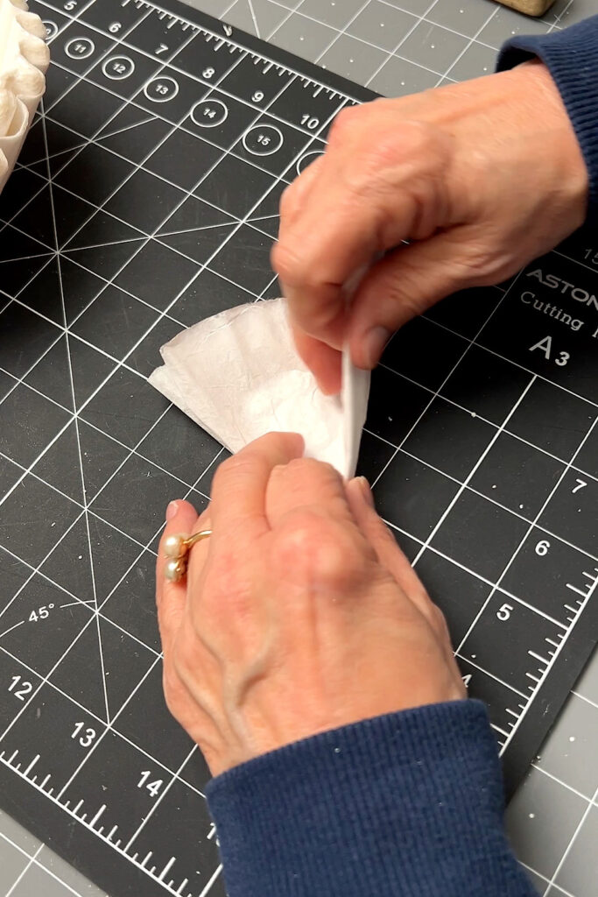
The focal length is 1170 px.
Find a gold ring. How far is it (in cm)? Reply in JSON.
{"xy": [180, 554], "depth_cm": 34.7}
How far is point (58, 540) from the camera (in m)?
0.39
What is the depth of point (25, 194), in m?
0.45
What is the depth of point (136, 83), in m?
0.47
